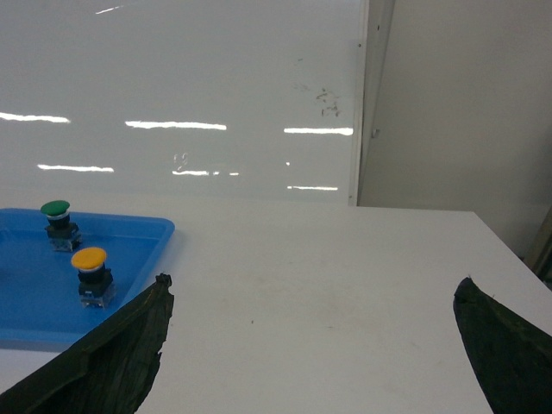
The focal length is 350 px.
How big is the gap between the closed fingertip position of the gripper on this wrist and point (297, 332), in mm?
353

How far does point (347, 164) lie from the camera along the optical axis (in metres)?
0.73

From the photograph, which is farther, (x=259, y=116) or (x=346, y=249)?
(x=259, y=116)

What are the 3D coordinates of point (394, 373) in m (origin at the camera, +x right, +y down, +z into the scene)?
(0.125, 0.180, 0.383)

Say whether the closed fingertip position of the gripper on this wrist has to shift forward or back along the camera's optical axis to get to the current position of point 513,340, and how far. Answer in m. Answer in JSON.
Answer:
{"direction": "back", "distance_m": 0.024}

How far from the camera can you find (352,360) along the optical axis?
1.302 ft

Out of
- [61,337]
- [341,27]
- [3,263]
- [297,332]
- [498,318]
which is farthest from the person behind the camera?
[341,27]

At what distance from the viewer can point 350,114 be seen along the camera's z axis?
720 millimetres

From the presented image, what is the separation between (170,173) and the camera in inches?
28.71

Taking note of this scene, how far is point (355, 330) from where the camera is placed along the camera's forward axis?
43.6cm

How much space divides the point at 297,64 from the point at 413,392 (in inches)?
24.13

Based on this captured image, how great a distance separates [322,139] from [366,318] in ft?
1.32

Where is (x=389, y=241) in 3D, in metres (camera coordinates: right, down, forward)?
(0.192, 0.050, 0.619)

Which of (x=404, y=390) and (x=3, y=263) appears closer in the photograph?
(x=404, y=390)

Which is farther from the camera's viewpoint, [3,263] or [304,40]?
[304,40]

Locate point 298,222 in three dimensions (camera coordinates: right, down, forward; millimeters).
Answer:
(31, 17, 661)

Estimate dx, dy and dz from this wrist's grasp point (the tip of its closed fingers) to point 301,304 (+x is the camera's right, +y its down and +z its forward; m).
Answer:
(0.017, 0.103, 0.371)

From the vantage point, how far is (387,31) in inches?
24.56

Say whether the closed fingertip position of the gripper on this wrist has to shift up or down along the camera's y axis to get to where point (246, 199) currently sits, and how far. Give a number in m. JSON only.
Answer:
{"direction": "up", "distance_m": 0.052}

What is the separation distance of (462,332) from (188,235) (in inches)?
21.50

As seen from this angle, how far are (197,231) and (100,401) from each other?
55.3cm

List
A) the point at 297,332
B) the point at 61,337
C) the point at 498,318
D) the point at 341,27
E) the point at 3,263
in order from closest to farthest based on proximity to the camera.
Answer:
the point at 498,318
the point at 61,337
the point at 297,332
the point at 3,263
the point at 341,27

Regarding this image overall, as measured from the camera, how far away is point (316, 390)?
0.36 meters

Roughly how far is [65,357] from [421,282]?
528mm

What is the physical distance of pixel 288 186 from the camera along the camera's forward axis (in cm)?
73.7

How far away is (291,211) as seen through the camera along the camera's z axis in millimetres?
693

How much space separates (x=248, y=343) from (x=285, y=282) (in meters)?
0.12
